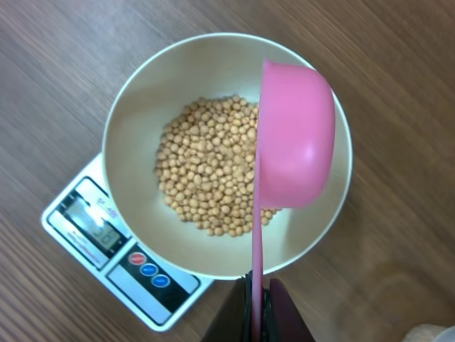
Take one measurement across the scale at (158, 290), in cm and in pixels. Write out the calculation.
Real span ~ 15.1 cm
Edge pixels: (68, 186), (188, 307)
Apparent span = sqrt((188 - 68)**2 + (307 - 186)**2) = 170 px
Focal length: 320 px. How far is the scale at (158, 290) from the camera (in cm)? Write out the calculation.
Depth = focal length * real span / apparent span = 320 * 15.1 / 170 = 28.4 cm
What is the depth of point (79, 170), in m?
0.30
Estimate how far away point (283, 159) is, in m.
0.12
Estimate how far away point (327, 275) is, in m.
0.31
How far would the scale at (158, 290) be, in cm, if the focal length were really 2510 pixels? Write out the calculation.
Depth = focal length * real span / apparent span = 2510 * 15.1 / 170 = 222.9 cm
